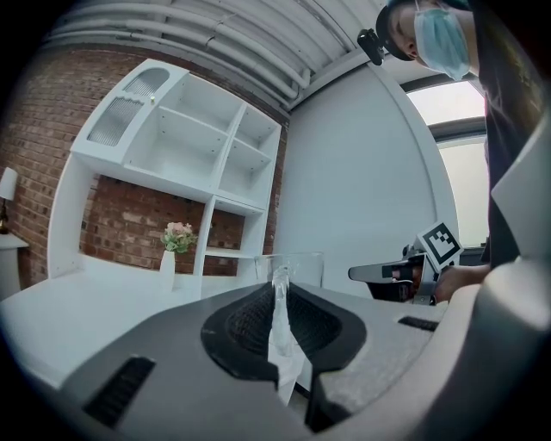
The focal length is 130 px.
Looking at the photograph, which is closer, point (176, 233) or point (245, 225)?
point (176, 233)

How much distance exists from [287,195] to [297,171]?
22.6 cm

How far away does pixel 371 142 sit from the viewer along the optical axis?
643mm

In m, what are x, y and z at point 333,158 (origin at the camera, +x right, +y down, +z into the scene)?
(0.411, -0.444, 0.846)

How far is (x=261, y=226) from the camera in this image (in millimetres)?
693

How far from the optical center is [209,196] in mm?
582

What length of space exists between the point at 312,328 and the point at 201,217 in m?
0.870

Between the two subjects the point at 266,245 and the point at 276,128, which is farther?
the point at 266,245

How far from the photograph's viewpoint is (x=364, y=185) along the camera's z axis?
0.652 meters

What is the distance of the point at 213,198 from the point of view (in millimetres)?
539

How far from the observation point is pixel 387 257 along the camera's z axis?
0.490 meters

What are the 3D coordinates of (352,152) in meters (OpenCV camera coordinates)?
(0.505, -0.450, 0.740)

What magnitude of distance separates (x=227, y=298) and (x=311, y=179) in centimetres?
100.9

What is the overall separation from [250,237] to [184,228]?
1.190ft

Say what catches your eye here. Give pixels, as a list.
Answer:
- glass wall (294, 265)

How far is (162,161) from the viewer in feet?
1.855

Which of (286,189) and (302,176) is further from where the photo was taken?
(286,189)

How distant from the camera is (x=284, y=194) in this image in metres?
1.161
